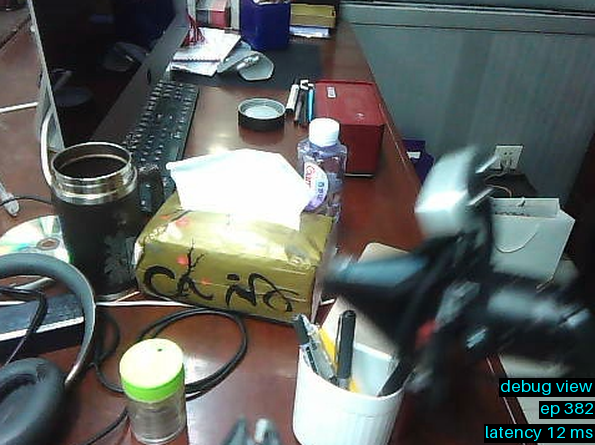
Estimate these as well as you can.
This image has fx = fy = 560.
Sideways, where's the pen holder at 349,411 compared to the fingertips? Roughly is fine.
For the pen holder at 349,411: 41 millimeters to the right.

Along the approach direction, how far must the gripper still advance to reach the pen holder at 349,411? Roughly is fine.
I'd say 245 millimeters.

